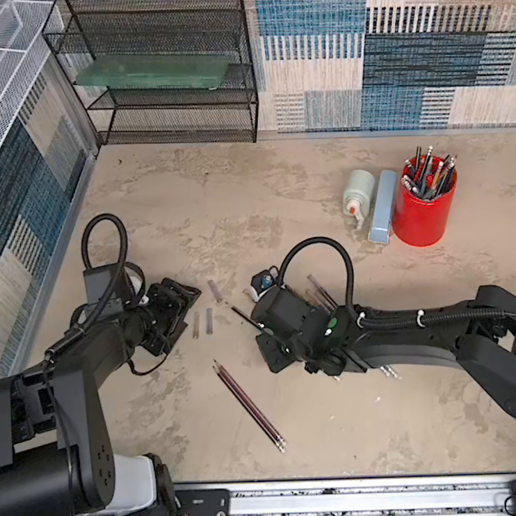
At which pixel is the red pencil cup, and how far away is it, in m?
(418, 225), 1.040 m
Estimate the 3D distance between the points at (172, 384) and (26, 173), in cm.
49.1
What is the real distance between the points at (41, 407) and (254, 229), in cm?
60.6
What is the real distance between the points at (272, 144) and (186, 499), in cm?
71.4
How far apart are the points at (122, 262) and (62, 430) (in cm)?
29.2
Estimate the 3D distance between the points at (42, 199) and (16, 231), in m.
0.11
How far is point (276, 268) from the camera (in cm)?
82.3
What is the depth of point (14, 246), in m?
0.96
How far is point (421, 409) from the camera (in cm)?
84.2
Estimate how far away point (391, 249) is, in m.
1.04
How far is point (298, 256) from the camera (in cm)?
81.3
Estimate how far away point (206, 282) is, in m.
0.99
